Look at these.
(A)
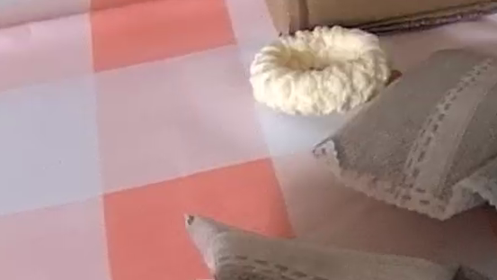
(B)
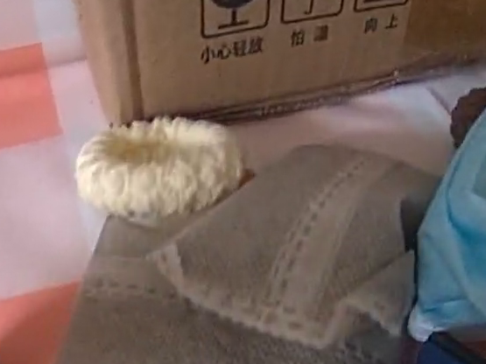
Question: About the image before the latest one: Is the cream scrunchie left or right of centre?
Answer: right

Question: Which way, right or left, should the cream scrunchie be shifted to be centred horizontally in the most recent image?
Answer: right

